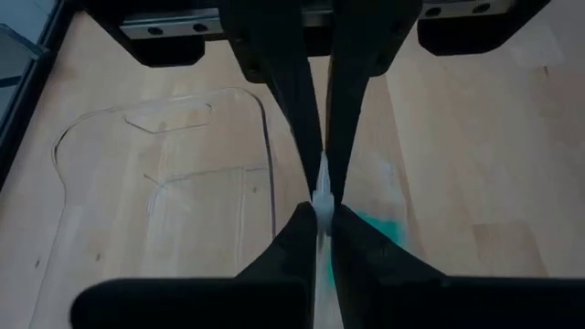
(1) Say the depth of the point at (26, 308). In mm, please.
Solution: 294
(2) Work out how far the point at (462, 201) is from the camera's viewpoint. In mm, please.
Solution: 259
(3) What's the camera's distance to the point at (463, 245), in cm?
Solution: 24.5
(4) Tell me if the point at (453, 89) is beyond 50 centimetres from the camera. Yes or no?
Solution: no
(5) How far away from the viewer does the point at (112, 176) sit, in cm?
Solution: 34.2
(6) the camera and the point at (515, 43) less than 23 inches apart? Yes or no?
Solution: yes
